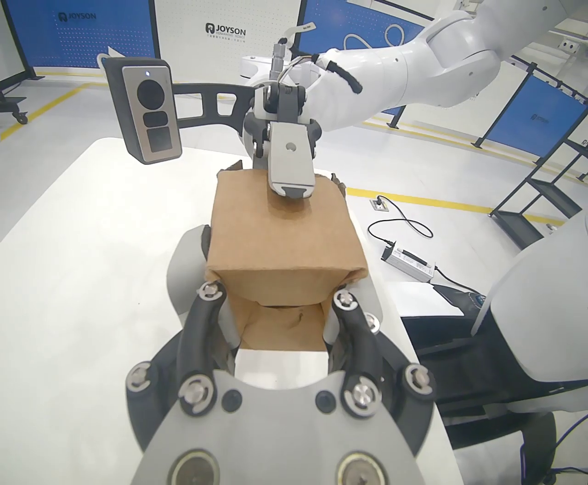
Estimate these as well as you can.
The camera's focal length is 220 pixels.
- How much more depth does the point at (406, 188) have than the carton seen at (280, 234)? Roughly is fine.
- roughly 181 centimetres
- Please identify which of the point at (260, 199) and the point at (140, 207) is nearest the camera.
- the point at (260, 199)
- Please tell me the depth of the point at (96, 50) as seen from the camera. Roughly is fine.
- roughly 209 centimetres
